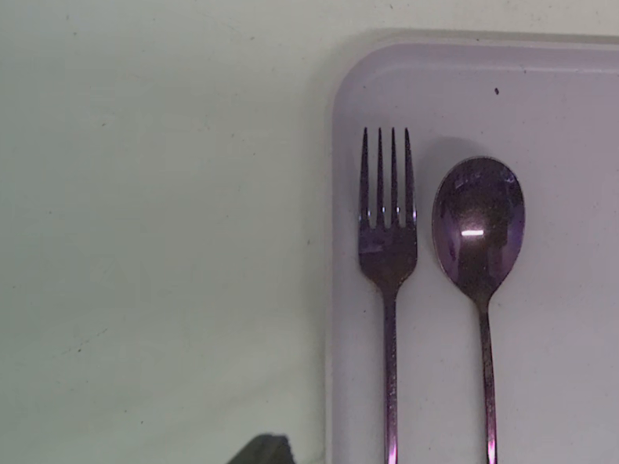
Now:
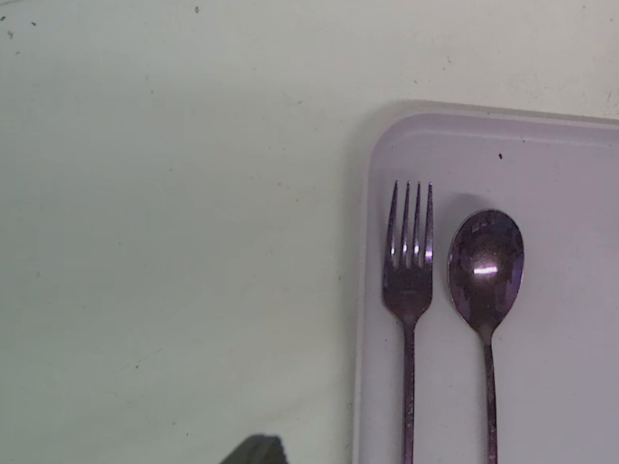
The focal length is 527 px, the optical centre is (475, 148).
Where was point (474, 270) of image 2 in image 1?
[460, 231]
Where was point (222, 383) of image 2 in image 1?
[175, 365]
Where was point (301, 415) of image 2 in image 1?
[270, 396]
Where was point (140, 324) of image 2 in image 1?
[77, 303]
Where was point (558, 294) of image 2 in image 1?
[568, 249]
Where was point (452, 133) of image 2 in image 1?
[437, 66]
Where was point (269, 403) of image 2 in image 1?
[234, 385]
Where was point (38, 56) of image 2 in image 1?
out of view
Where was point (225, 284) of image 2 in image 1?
[173, 254]
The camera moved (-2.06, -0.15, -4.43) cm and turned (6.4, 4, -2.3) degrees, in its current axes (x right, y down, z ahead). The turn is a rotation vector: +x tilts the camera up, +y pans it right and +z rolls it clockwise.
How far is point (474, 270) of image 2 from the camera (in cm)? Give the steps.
Same point in image 1: (460, 231)
Lens distortion: small, but non-square pixels can throw off triangulation
Depth ≈ 25.0 cm
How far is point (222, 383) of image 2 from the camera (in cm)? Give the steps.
Same point in image 1: (175, 365)
Lens distortion: small, but non-square pixels can throw off triangulation
Depth ≈ 22.0 cm
